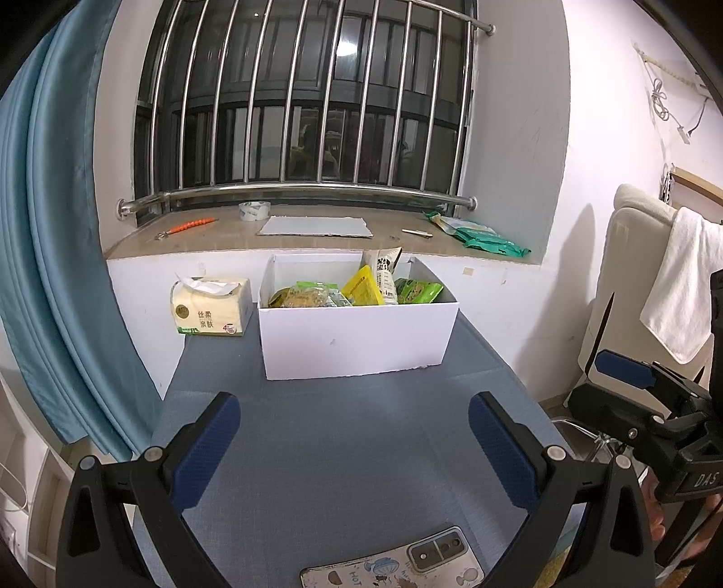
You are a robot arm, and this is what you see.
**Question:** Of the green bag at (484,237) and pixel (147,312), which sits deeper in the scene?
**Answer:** The green bag at (484,237).

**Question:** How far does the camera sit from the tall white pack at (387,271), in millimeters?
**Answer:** 464 mm.

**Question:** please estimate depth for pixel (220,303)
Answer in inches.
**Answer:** 16.4 in.

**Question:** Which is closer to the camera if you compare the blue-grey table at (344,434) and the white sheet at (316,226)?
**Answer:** The blue-grey table.

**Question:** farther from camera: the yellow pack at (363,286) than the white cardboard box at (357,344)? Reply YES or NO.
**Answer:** YES.

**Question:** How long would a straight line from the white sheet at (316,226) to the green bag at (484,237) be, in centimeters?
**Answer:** 45.1 cm.

